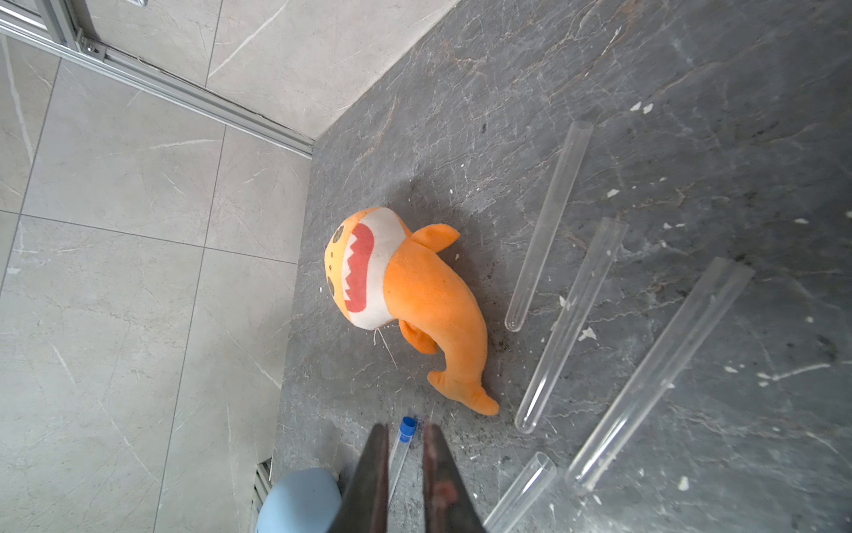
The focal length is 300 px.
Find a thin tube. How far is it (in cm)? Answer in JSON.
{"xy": [726, 276], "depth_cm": 14.9}
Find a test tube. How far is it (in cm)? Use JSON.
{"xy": [575, 145], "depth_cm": 21.3}
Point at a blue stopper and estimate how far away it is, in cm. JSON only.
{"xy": [409, 424], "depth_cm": 30.7}
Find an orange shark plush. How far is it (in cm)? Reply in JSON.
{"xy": [388, 276], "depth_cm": 26.1}
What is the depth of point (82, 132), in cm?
51.9
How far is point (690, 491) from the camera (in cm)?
15.2
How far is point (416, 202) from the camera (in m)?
0.364
